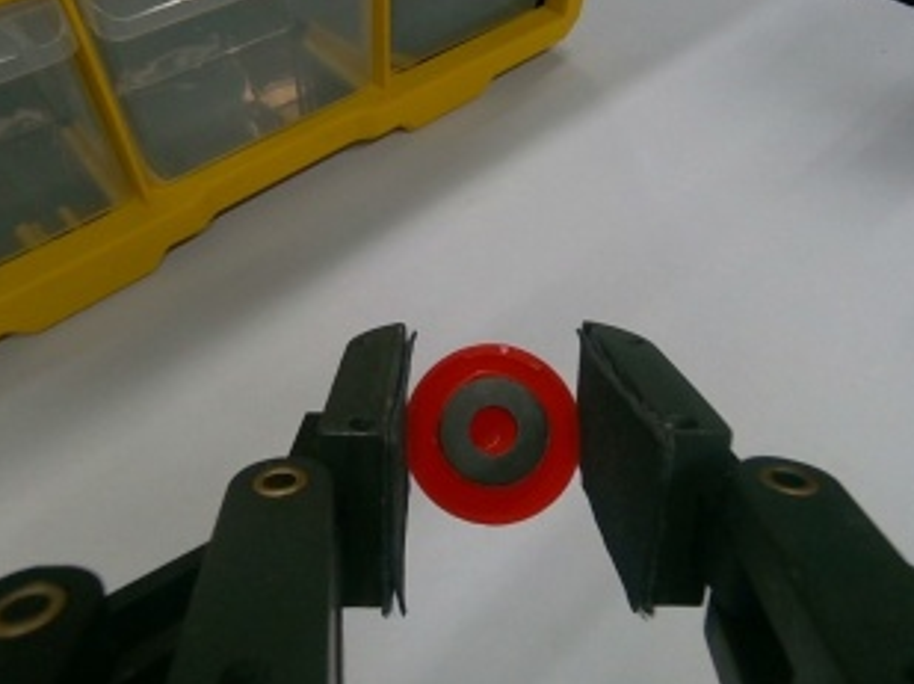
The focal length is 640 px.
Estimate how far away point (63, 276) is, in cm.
23.1
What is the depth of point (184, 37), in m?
0.222
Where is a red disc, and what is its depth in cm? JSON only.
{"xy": [492, 504], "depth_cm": 9.0}
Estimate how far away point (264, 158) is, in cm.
26.9
